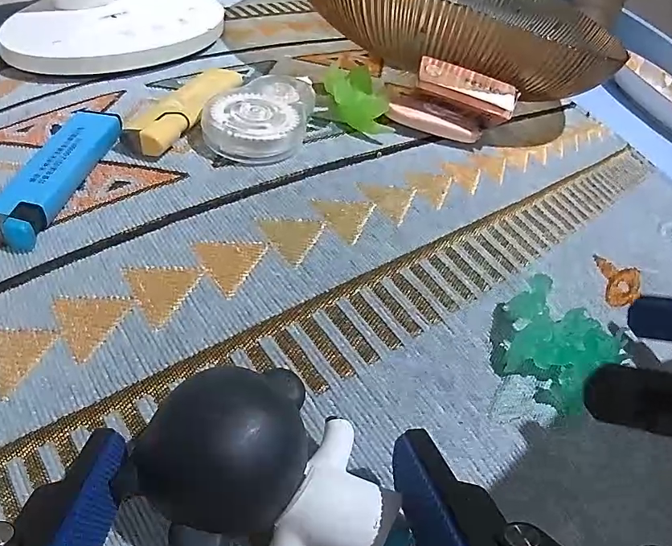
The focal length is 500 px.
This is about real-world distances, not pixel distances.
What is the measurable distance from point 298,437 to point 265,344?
0.170 feet

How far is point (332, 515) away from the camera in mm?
100

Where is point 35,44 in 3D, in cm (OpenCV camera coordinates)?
(-17.3, -14.3, 23.5)

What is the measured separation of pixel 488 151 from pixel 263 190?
0.465 ft

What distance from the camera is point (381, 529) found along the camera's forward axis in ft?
0.331

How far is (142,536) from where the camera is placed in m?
0.104

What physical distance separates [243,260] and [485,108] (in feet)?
0.541

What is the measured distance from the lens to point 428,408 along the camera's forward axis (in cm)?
14.9

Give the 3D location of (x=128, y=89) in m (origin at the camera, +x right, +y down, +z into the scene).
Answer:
(-0.110, -0.103, 0.241)

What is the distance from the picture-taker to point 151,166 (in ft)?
0.653

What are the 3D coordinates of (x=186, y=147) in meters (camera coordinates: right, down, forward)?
(-0.066, -0.058, 0.213)

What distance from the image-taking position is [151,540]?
103 mm

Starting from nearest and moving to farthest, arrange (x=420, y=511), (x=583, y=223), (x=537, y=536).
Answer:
(x=537, y=536)
(x=420, y=511)
(x=583, y=223)

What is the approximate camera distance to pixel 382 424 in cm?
14.2

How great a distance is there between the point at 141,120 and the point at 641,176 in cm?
33.8

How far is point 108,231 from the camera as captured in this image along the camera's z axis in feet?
0.555

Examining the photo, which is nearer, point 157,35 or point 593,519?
point 593,519

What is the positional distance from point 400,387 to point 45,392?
10.9 cm

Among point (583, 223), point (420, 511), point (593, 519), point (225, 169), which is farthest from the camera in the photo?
point (583, 223)

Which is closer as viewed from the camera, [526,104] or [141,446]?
[141,446]

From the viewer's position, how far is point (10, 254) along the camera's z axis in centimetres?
15.2

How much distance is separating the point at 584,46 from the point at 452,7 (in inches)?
8.10

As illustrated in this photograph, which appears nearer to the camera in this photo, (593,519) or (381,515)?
(381,515)
